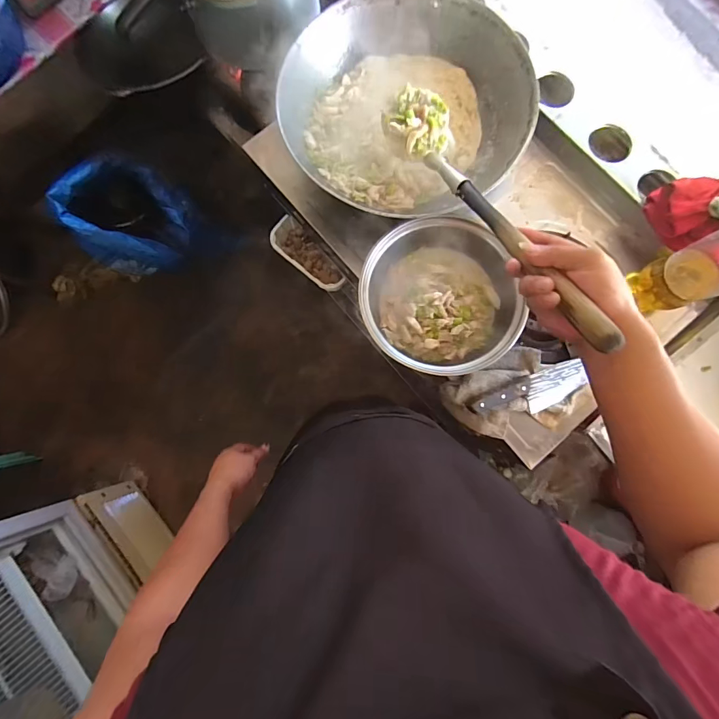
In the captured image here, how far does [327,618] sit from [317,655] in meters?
0.020

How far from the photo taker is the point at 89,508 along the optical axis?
1.201 metres

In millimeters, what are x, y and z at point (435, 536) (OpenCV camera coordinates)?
(51, 118, 261)

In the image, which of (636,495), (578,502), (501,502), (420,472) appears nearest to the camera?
(501,502)

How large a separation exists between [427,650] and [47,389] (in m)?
1.900

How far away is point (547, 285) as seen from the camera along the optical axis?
0.415m

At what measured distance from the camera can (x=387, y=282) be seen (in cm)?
72.4

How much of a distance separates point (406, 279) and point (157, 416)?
1278mm

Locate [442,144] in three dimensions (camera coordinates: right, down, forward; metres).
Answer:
(0.140, -0.360, 0.647)

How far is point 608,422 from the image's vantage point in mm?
426

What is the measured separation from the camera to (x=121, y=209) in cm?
131.9

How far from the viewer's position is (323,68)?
70.9 cm

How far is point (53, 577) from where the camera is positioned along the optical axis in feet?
3.384

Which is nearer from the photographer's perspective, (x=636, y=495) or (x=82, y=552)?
(x=636, y=495)

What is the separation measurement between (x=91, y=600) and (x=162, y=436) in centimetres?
56.7

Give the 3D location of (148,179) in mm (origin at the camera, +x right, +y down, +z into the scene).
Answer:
(-632, -540, 1161)

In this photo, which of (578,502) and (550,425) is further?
(578,502)

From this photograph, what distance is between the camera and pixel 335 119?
0.729 meters

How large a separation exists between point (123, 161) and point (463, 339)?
4.203 ft

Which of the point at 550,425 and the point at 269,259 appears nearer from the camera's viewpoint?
the point at 550,425

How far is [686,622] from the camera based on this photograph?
0.648 ft

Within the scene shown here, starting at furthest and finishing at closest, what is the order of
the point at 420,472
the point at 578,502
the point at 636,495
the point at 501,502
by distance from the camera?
the point at 578,502
the point at 636,495
the point at 420,472
the point at 501,502

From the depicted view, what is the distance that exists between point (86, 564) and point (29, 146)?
160.6 cm
